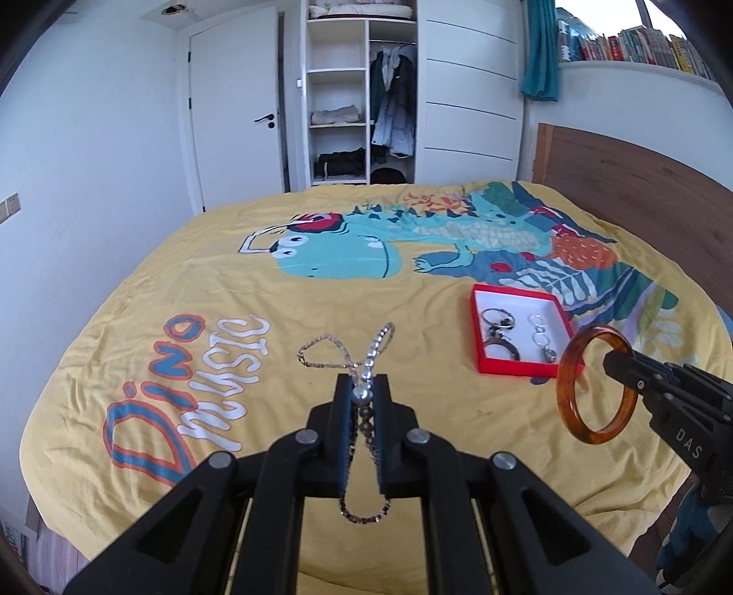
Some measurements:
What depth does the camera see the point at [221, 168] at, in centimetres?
Somewhere near 187.4 centimetres.

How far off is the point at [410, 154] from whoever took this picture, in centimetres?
Estimated at 151.4 centimetres.

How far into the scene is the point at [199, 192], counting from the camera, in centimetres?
Looks like 202.3 centimetres.

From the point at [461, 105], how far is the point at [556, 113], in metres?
Approximately 0.603 metres.

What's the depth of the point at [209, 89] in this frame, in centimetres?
I'd estimate 145.5 centimetres.

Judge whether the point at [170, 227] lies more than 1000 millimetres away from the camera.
yes

